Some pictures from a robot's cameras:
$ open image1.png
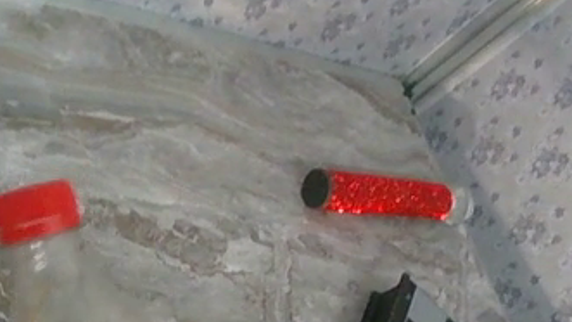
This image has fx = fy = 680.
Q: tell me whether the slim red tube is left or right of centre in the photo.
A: right
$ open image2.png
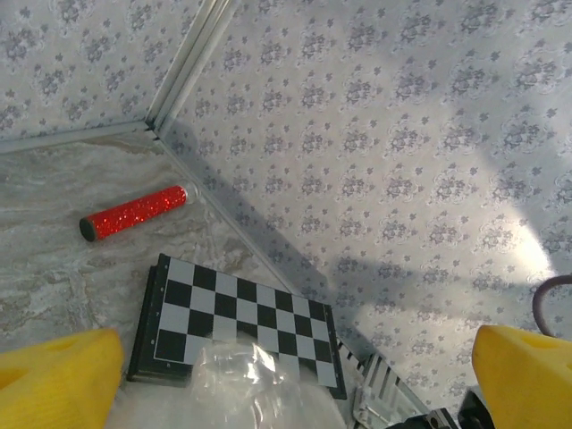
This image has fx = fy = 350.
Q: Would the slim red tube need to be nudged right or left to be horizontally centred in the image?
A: right
